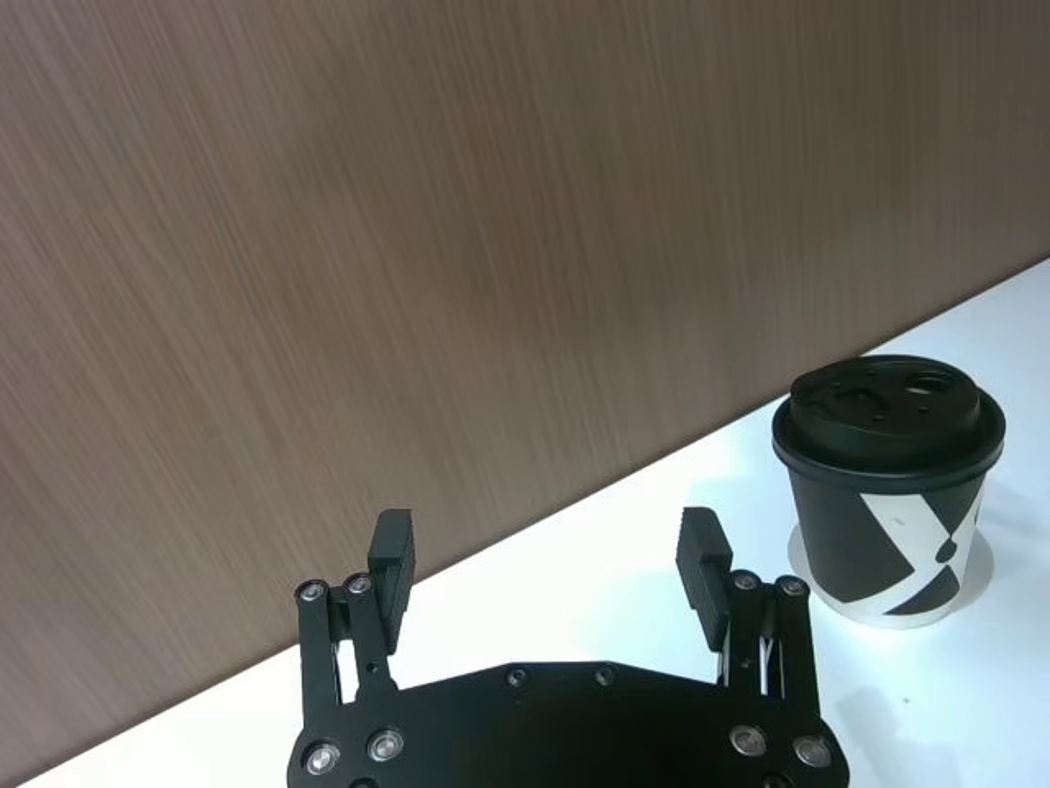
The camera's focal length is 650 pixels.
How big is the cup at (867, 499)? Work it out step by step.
Actual size ≈ 12.2 cm
Endpoints: (835, 608), (910, 357)
Size in the image = √((910 - 835)² + (608 - 357)²) = 262 px
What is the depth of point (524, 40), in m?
0.348
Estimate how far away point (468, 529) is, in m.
0.428
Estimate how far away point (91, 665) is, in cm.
35.3
